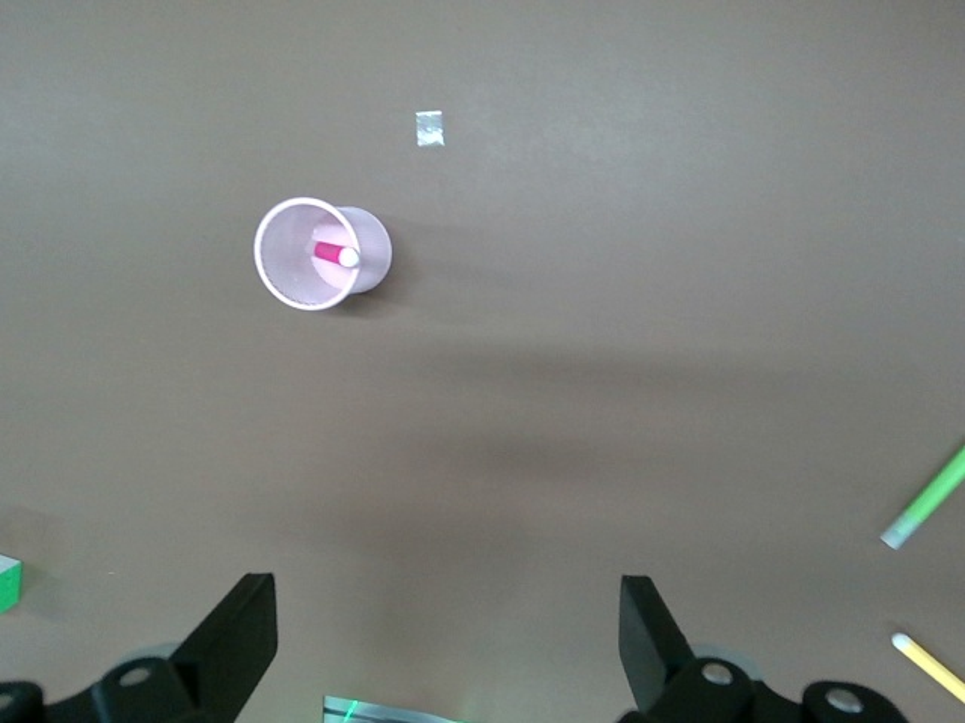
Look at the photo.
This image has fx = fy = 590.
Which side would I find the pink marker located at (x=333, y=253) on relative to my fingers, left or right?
I'm going with left.
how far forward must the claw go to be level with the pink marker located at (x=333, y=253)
It's 0.396 meters.
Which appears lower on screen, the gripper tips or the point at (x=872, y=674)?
The point at (x=872, y=674) is lower in the shot.
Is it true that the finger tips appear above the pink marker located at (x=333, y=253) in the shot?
No.
